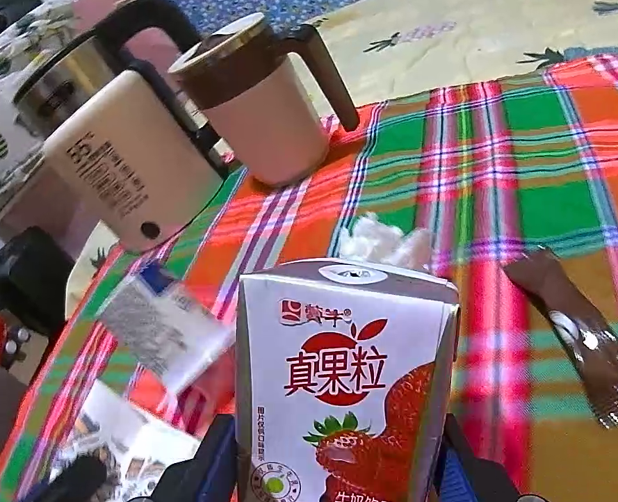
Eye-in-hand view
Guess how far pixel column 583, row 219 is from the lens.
18.6 centimetres.
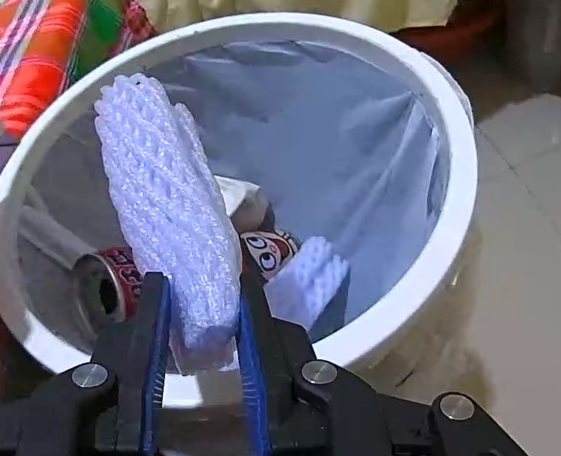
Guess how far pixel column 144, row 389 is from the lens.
7.7 centimetres.
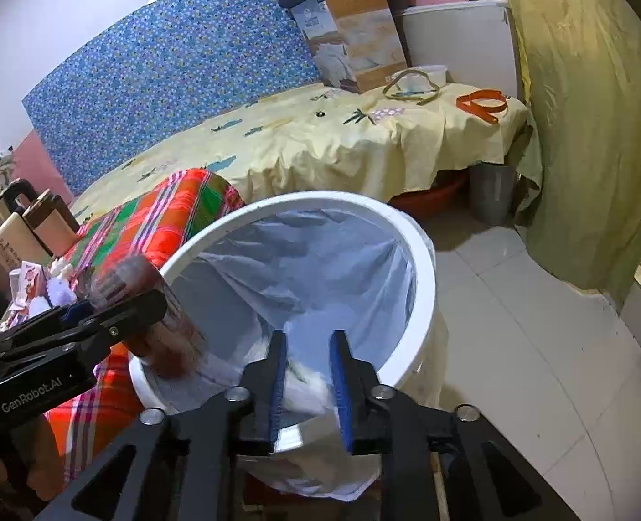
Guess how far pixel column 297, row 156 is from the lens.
59.9 centimetres.
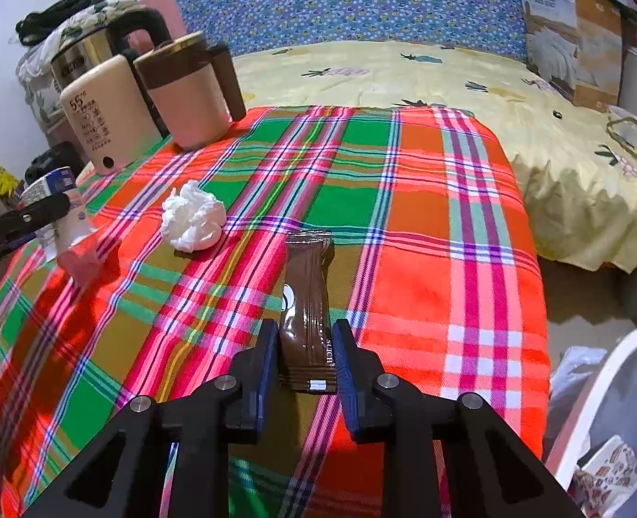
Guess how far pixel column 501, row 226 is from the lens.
16.0 centimetres.
